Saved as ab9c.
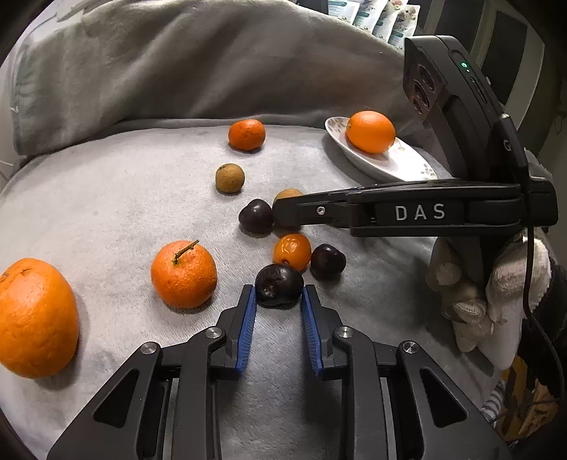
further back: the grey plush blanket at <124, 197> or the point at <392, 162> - The point at <392, 162>.
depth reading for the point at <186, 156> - 197 mm.
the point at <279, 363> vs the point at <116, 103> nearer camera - The point at <279, 363>.
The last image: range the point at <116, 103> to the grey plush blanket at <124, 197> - 148 mm.
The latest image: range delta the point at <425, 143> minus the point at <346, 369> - 356 mm.
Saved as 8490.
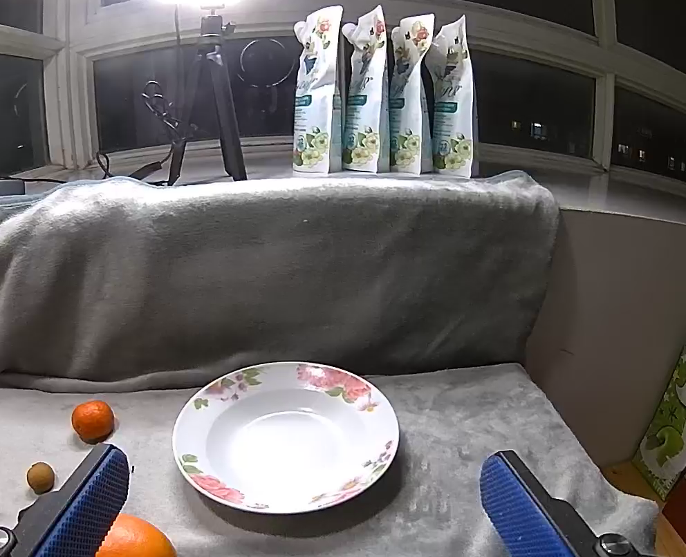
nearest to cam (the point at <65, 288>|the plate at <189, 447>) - The plate at <189, 447>.
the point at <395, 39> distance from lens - 526 mm.
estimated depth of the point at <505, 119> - 1157 mm.
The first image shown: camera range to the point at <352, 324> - 120 mm.
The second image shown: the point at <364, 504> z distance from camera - 275 mm.
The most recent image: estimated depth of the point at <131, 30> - 881 mm.
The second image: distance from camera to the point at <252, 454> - 318 mm.
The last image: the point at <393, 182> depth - 408 mm.
